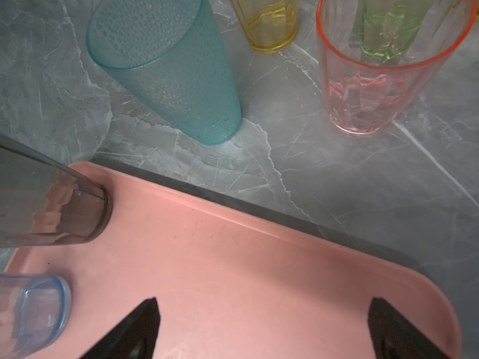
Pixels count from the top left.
<question>In this wrist-camera shot, is the teal tumbler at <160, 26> to the right or the left of the tray at <263, 293>?
a: left b: right</question>
<answer>a</answer>
<question>Ignoring horizontal offset, is the tray at <263, 293> down or up from the teal tumbler in the frame?
a: down b: up</question>
<answer>a</answer>
